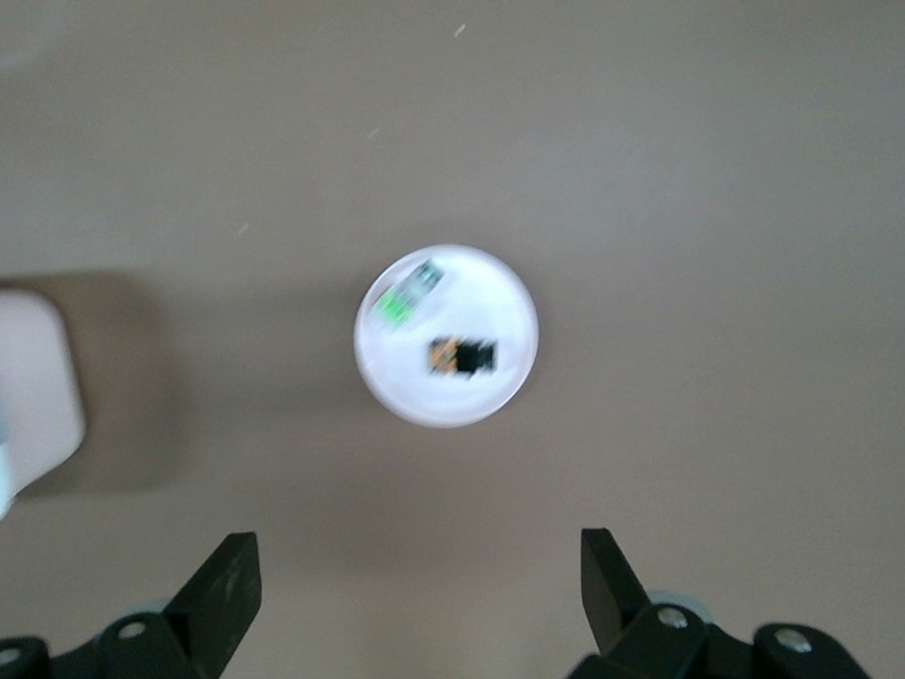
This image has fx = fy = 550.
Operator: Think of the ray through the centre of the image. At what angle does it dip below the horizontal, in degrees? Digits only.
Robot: 79
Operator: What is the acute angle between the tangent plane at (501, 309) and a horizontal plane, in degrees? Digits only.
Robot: 5
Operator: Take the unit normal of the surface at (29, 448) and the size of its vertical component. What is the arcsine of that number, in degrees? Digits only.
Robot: 11
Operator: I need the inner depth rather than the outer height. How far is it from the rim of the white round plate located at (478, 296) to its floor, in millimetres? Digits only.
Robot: 14
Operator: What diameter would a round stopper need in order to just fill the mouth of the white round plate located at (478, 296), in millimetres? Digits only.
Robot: 175
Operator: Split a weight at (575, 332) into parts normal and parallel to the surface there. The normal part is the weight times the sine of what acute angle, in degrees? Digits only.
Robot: 90
